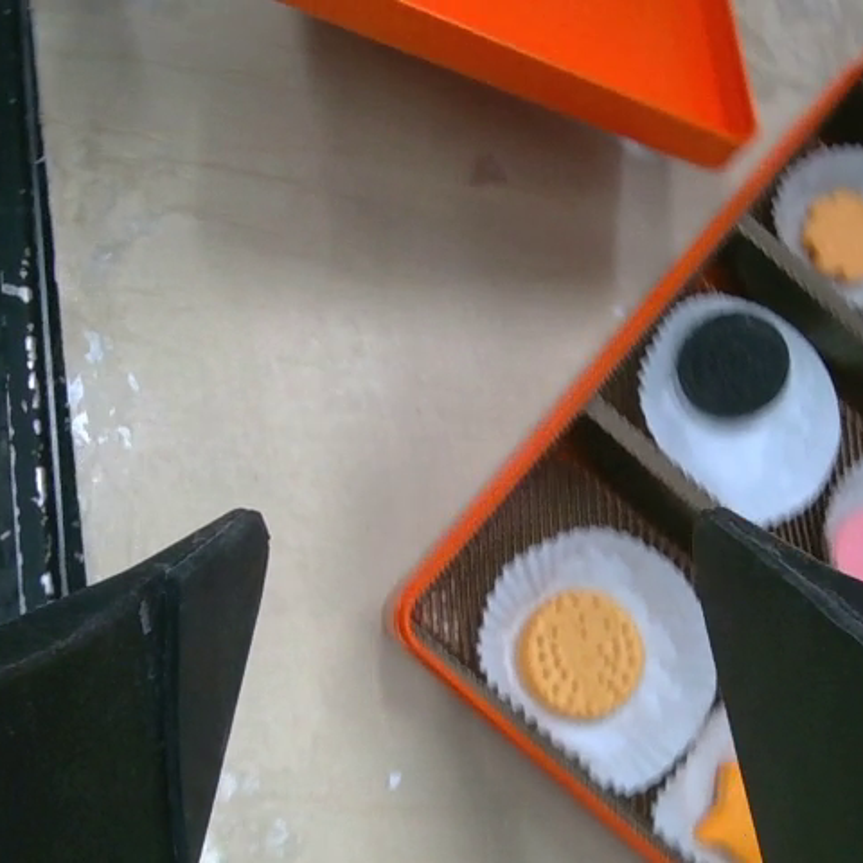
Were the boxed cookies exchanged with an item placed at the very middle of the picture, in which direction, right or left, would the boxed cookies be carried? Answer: Left.
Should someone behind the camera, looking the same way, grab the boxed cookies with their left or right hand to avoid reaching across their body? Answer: Right.
